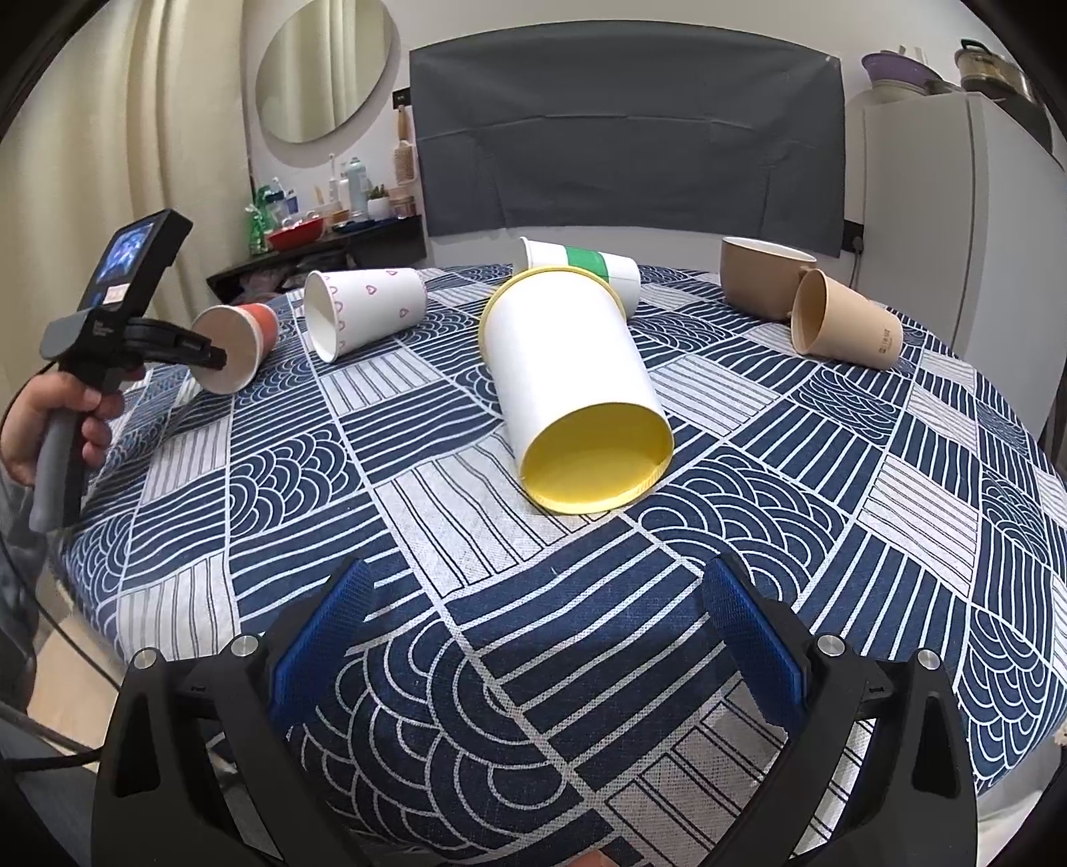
- Someone ordered these by distance from the lens, farthest first: the tan cup seen at (835, 323), then the yellow-rimmed white cup seen at (591, 437). Is that correct or wrong?
a: wrong
b: correct
- b
- If the image were flipped so that left becomes right, which side of the tan cup seen at (835, 323) would the yellow-rimmed white cup seen at (591, 437) be on, right or left?
a: left
b: right
- b
- Pulled directly away from the camera, would the tan cup seen at (835, 323) lead the way ahead of the yellow-rimmed white cup seen at (591, 437)?
a: yes
b: no
- a
- If this photo were flipped horizontally, left to right, would the tan cup seen at (835, 323) be on the right or left side of the yellow-rimmed white cup seen at (591, 437)?
a: right
b: left
- b
